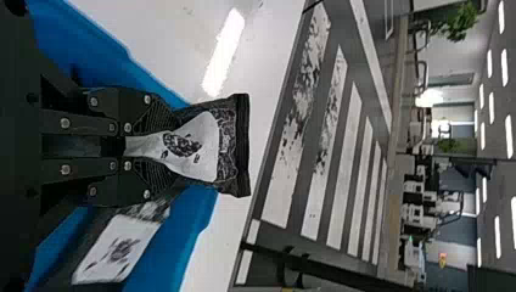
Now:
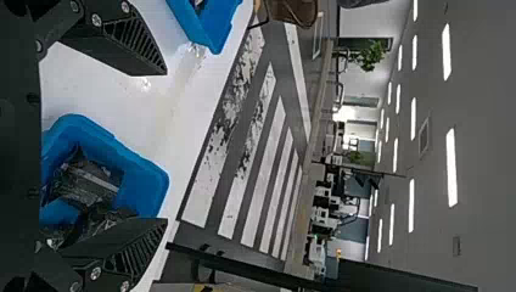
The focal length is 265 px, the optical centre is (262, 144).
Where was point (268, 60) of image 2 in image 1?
[336, 43]
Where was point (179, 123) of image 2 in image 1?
[242, 76]
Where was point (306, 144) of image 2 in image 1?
[388, 135]
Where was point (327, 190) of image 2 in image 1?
[419, 185]
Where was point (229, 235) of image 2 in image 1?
[313, 236]
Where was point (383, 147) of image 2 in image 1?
[488, 130]
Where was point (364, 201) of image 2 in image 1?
[468, 196]
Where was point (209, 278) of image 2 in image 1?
[297, 282]
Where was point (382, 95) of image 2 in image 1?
[479, 68]
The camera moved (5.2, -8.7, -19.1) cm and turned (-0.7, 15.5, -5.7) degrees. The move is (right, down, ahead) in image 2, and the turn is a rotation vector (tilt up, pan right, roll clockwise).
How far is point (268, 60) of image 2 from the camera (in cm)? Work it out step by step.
Same point in image 1: (336, 43)
Lens distortion: small
Without the rotation = (336, 43) rotated by (0.7, -15.5, 5.7) degrees = (272, 48)
Shift in y = 48 - 60 = -12 px
Pixels from centre = 48 - 144 = -96 px
Depth = (focal length * move down - pixels from centre * move ahead) / shift = (265 * (-8.7) - (-96) * (-19.1)) / (-12) = (-2305.5 - 1833.6) / (-12) = -4139.1 / (-12) = 344.9 cm
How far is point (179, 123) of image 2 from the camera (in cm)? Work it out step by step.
Same point in image 1: (242, 76)
Lens distortion: small
Without the rotation = (242, 76) rotated by (0.7, -15.5, 5.7) degrees = (174, 63)
Shift in y = 63 - 123 = -60 px
Pixels from centre = 63 - 144 = -81 px
Depth = (focal length * move down - pixels from centre * move ahead) / shift = (265 * (-8.7) - (-81) * (-19.1)) / (-60) = (-2305.5 - 1547.1) / (-60) = -3852.6 / (-60) = 64.2 cm
